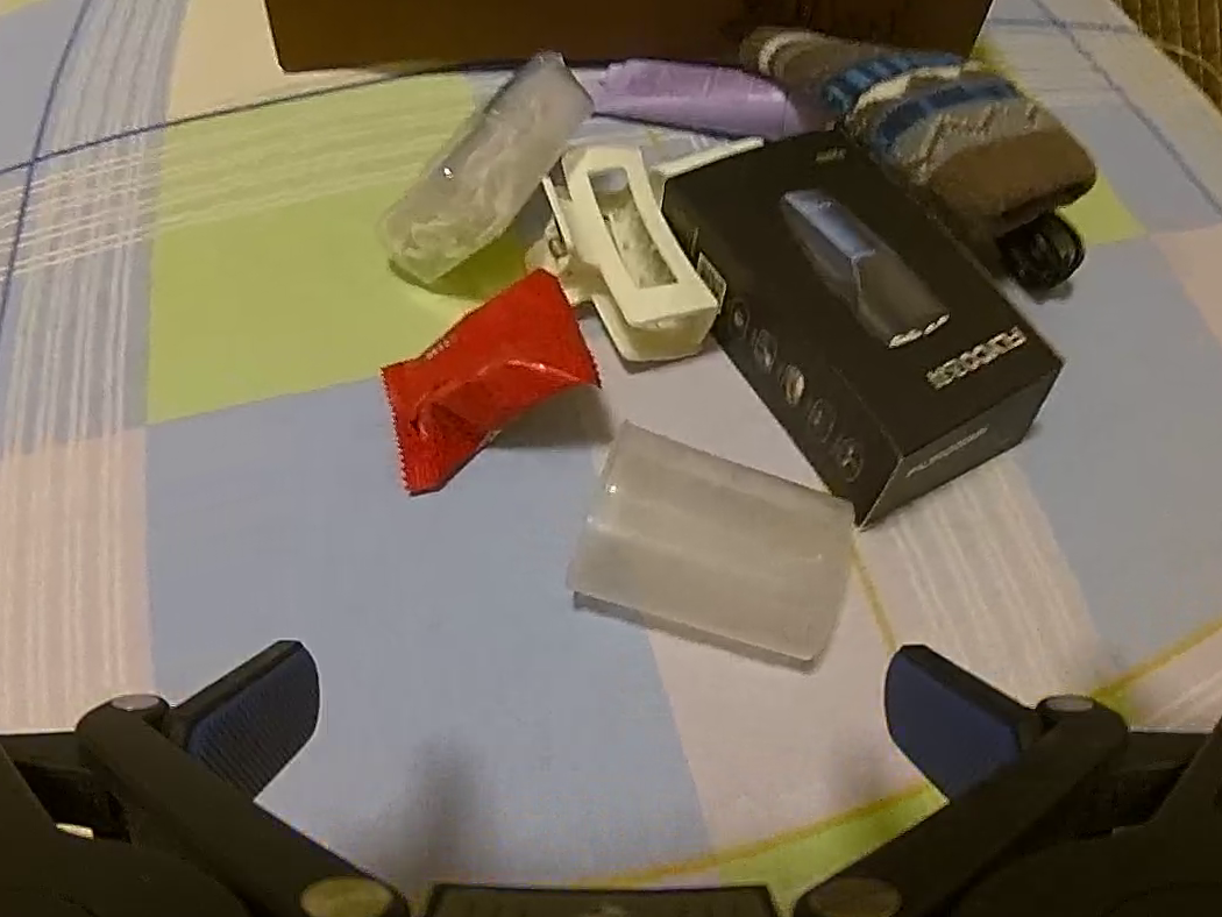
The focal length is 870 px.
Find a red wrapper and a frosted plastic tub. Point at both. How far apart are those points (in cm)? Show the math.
Red wrapper: pixel (481, 383), depth ≈ 25.1 cm
Frosted plastic tub: pixel (713, 557), depth ≈ 23.4 cm
Offset across the image ≈ 8.2 cm
Depth offset = 25.1 − 23.4 = 1.7 cm
Total distance = √(offset across the image² + depth offset²) = √(8.2² + 1.7²) = 8.4 cm
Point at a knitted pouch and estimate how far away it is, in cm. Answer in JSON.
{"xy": [940, 127], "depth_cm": 29.0}
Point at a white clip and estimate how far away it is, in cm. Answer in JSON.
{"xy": [626, 261], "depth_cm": 28.7}
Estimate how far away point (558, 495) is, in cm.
26.7
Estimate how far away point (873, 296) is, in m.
0.259
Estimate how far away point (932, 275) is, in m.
0.267
